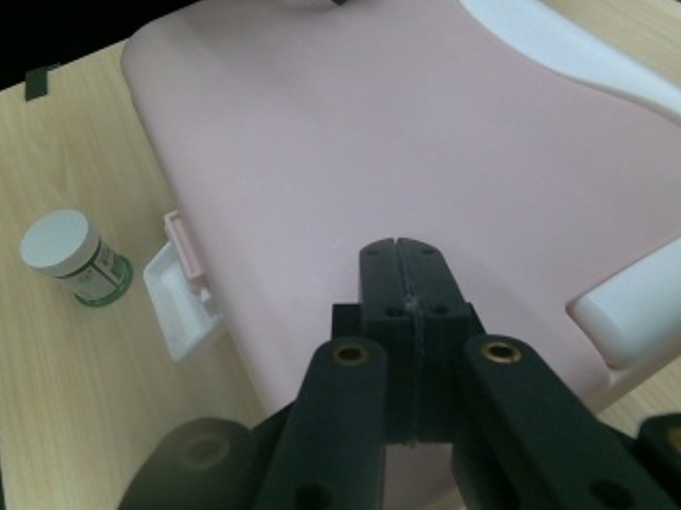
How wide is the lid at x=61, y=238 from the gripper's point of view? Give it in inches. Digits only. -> 1.5
